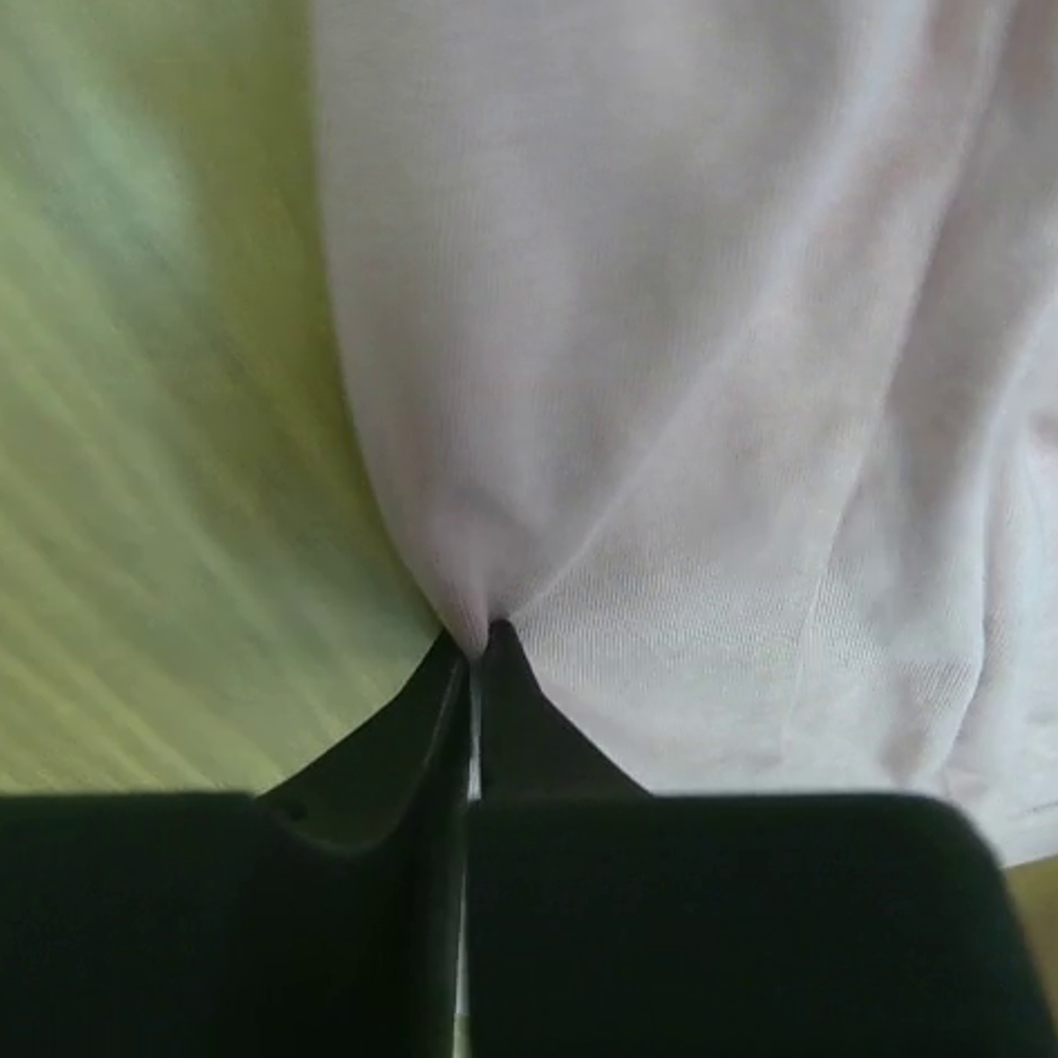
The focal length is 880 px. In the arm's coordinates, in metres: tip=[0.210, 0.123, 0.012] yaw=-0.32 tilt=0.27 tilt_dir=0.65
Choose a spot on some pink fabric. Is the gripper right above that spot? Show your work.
Pink fabric: at (781, 318)
Where the gripper would land: (474, 636)
Offset right in the image ≈ 0.047 m
Offset up in the image ≈ 0.052 m
Image right, in the arm's axes = (cos(yaw), sin(yaw)) = (cos(-0.32), sin(-0.32)) = (0.949, -0.315)
Image up, in the arm's axes = (-sin(yaw), cos(yaw)) = (0.315, 0.949)
Move = offset right × image right + offset up × image up = 0.047 × (0.949, -0.315) + 0.052 × (0.315, 0.949) = (0.061, 0.035) m
Goal = tip + move = (0.210, 0.123) + (0.061, 0.035) = (0.271, 0.158) m
Length of the move = √(0.061² + 0.035²) = 0.070 m
Lined up (within 0.02 m)? 0.070 ≥ 0.02, so no
